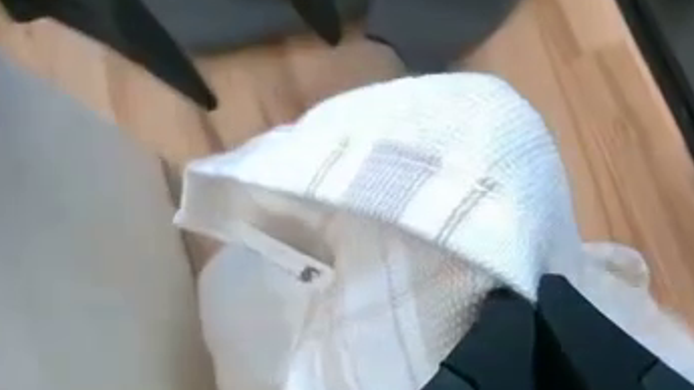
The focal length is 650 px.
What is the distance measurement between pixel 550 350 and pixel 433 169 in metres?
0.047

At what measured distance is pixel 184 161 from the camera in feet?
1.585

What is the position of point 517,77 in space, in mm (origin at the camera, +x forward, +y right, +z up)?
(444, 120, 83)

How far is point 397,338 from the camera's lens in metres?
0.123

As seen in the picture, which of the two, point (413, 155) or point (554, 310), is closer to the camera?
point (554, 310)

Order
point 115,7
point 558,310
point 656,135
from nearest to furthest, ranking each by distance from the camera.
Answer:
point 558,310, point 115,7, point 656,135

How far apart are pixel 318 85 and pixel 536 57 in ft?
0.510

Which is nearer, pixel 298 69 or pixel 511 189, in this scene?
pixel 511 189

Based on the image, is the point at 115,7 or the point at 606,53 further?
the point at 606,53

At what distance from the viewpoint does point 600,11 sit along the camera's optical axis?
1.450ft

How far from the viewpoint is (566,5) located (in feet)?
1.476

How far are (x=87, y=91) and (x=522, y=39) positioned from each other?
319mm

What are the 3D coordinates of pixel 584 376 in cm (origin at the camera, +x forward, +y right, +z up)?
(6.9, 2.6, -2.0)

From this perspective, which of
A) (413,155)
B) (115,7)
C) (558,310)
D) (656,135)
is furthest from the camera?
(656,135)

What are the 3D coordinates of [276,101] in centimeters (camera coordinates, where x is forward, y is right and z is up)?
(48.1, -4.7, 6.6)

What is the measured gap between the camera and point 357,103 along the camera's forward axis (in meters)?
0.138

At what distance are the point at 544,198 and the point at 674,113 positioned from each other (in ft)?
1.148

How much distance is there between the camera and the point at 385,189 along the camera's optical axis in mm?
121

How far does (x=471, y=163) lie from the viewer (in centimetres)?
11.7

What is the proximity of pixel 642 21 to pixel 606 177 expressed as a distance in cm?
12.1

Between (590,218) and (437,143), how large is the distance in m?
0.316

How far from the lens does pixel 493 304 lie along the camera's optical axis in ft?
0.307

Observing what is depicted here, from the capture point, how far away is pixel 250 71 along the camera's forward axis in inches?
19.42
